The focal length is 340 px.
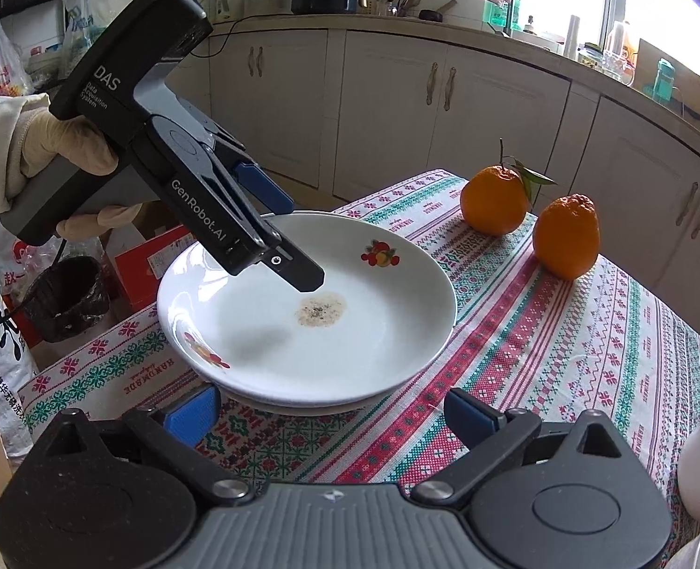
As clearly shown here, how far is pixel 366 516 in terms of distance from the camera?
0.046 meters

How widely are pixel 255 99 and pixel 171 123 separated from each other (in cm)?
148.4

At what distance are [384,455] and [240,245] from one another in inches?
5.38

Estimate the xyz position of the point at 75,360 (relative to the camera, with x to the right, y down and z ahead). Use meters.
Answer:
(-0.202, 0.052, 0.193)

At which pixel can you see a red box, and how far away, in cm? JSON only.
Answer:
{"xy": [144, 263], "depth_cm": 66.4}

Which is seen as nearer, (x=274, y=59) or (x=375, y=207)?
(x=375, y=207)

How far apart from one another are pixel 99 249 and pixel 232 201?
0.962m

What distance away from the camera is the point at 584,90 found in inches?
25.62

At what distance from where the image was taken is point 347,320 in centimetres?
23.1

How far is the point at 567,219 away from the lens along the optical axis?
0.991 feet

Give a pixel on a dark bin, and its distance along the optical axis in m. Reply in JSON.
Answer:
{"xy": [65, 300], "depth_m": 0.715}

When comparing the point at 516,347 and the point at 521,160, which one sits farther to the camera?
the point at 521,160

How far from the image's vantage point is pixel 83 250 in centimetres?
81.1

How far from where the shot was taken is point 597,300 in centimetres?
32.1

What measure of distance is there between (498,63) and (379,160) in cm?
55.6

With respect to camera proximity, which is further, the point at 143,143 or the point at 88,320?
the point at 88,320

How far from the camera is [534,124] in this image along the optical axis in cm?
80.1

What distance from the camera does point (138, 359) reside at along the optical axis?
206mm

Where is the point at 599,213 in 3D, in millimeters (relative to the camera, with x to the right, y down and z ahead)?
(714, -215, 791)
